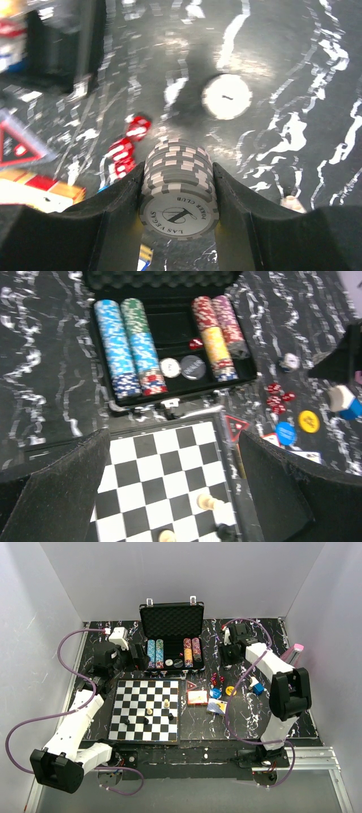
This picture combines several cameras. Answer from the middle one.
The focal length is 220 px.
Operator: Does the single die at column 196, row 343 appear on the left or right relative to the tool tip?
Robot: Hmm, right.
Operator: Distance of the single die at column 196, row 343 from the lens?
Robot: I'd say 43.1 centimeters.
